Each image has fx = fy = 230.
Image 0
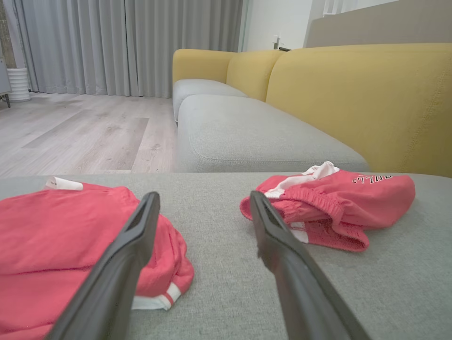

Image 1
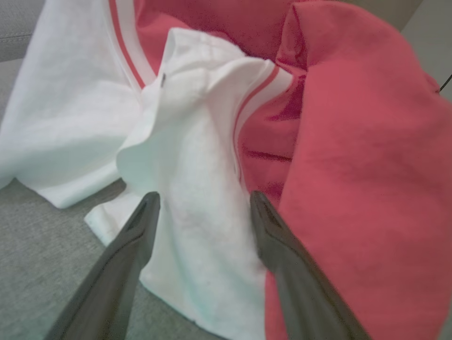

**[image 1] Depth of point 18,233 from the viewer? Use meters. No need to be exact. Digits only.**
0.1

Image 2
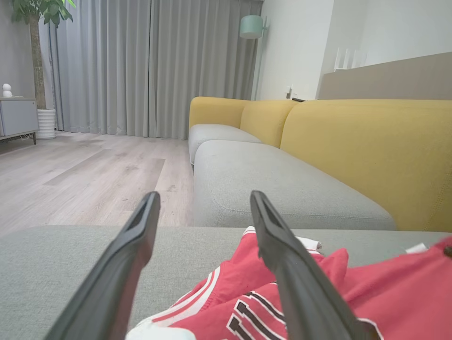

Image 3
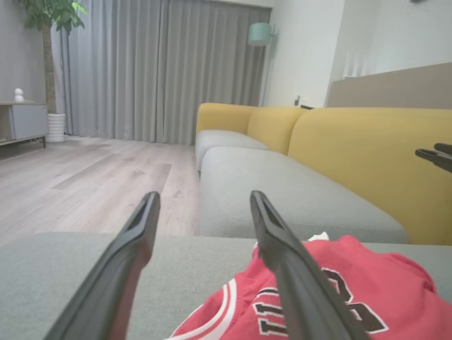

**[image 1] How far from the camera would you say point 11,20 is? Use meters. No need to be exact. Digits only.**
0.3

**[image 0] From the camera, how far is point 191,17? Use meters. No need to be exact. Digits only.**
3.1

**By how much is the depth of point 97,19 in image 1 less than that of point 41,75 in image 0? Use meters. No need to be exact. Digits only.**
2.8

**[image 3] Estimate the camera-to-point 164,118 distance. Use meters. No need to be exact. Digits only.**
3.4

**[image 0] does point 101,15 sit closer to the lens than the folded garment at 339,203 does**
no

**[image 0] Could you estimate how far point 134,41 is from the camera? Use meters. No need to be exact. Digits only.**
3.0

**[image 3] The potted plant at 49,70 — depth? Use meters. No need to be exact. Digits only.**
2.5

